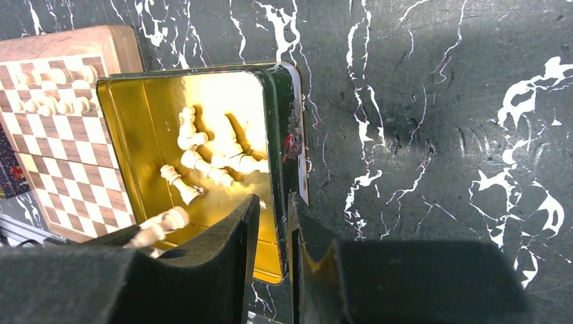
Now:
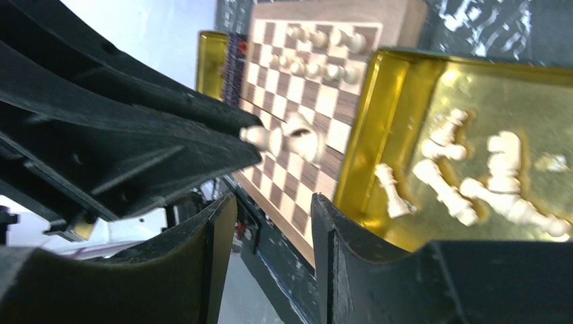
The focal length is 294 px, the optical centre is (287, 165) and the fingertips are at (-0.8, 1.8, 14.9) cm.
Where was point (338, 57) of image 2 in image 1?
[83, 89]
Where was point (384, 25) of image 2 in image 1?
[103, 54]
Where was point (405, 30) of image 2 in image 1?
[122, 54]
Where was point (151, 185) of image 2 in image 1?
out of view
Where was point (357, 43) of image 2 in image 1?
[88, 74]
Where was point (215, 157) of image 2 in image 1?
out of view
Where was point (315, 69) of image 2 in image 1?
[64, 106]
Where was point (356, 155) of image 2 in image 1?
[140, 167]
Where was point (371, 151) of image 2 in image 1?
[156, 159]
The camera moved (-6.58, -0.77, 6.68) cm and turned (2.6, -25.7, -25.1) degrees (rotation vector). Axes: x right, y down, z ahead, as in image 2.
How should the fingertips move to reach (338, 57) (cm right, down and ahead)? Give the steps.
Same point in image 1: (83, 89)
Lens distortion: small
With the camera's turn undone = (83, 89) rotated by (-2.6, 25.7, 25.1) degrees = (276, 72)
Disparity in x = 276 - 338 = -62 px
Pixels from centre = 276 - 287 = -11 px
Depth = (focal length * move right - pixels from centre * move ahead) / disparity = (294 * (-6.58) - (-11) * 6.68) / (-62) = (-1934.52 - (-73.48)) / (-62) = -1861.04 / (-62) = 30.0 cm
Right of the camera = (x - centre x) * depth / focal length = (338 - 287) * 30.0 / 294 = 5.2 cm
Down from the camera = (y - centre y) * depth / focal length = (57 - 165) * 30.0 / 294 = -11.0 cm
From the fingertips = (right, down, depth) - fingertips = (5.2, -11.0, 30.0) - (-0.8, 1.8, 14.9) = (6.0, -12.8, 15.1) cm
Would the fingertips close on that exact spot? no
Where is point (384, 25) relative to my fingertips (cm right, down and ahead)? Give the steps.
Same point in image 1: (103, 54)
Lens distortion: small
With the camera's turn undone = (103, 54) rotated by (-2.6, 25.7, 25.1) degrees = (303, 49)
Disparity in x = 303 - 384 = -81 px
Pixels from centre = 303 - 287 = 16 px
Depth = (focal length * move right - pixels from centre * move ahead) / disparity = (294 * (-6.58) - 16 * 6.68) / (-81) = (-1934.52 - 106.88) / (-81) = -2041.4 / (-81) = 25.2 cm
Right of the camera ≈ 8.5 cm
Down from the camera ≈ -12.0 cm
From the fingertips = (right, down, depth) - fingertips = (8.5, -12.0, 25.2) - (-0.8, 1.8, 14.9) = (9.3, -13.8, 10.3) cm
Would the fingertips close on that exact spot? no
